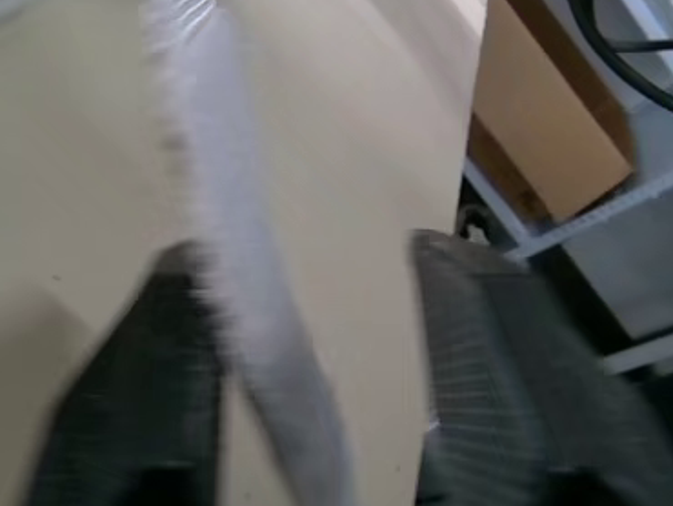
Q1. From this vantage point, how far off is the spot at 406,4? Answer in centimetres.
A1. 31.9

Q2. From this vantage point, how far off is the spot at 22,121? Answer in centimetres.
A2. 12.5

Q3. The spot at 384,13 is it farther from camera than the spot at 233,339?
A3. Yes.

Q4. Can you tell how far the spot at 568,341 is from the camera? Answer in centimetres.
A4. 7.2

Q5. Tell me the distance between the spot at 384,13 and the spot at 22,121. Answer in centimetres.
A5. 20.2

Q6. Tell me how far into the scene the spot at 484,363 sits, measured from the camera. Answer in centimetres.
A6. 7.0

